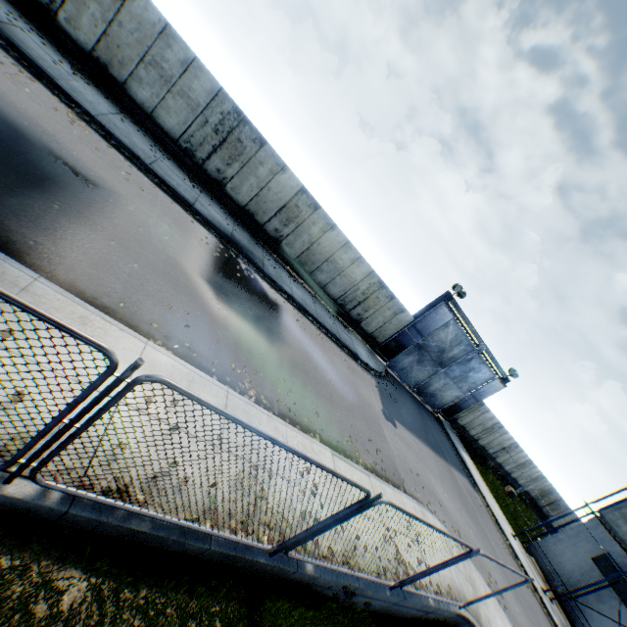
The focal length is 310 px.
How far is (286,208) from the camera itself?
15.2m

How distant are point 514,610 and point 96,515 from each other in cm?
1703

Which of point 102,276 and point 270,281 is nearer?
point 102,276

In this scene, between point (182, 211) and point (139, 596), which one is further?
point (182, 211)

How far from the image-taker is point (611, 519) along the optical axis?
63.8 feet

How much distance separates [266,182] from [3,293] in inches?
541

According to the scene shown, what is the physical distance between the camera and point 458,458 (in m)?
22.5

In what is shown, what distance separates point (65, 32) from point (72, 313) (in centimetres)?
1239

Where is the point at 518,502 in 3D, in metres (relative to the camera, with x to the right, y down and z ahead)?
(19.12, 17.57, 29.20)

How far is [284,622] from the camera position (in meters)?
4.65

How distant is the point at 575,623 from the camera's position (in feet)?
59.4

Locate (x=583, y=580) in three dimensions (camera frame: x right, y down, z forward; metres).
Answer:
(16.22, 16.05, 18.84)

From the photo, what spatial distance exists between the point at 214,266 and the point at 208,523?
771cm

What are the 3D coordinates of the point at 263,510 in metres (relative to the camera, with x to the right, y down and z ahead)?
(-0.87, 3.41, 5.41)

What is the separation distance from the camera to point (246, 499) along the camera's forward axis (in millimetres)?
5383

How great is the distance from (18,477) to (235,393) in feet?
12.8

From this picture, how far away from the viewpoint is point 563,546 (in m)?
20.2

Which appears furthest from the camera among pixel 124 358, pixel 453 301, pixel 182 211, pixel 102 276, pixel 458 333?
pixel 458 333

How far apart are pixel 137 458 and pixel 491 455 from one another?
3621cm

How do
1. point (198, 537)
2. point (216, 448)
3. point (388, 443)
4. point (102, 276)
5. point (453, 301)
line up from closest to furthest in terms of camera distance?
point (198, 537), point (216, 448), point (102, 276), point (388, 443), point (453, 301)

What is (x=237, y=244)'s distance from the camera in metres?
13.0

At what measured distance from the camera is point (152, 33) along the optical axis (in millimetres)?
11203

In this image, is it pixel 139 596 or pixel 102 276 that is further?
pixel 102 276
